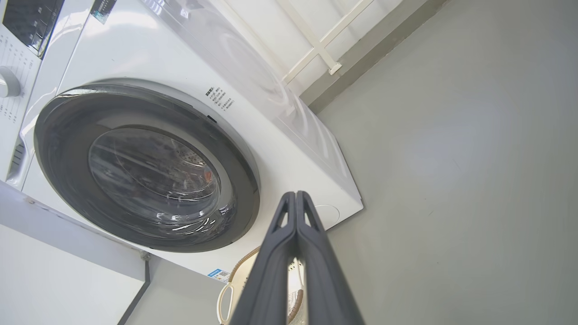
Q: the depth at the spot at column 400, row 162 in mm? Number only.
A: 588
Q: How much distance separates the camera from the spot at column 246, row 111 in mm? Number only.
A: 398
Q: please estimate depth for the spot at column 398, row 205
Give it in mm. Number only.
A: 516
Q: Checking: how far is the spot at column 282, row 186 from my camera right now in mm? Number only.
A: 506
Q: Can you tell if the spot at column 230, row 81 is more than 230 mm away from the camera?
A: yes
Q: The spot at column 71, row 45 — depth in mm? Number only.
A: 321
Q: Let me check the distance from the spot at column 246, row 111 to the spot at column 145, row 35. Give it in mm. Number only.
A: 185
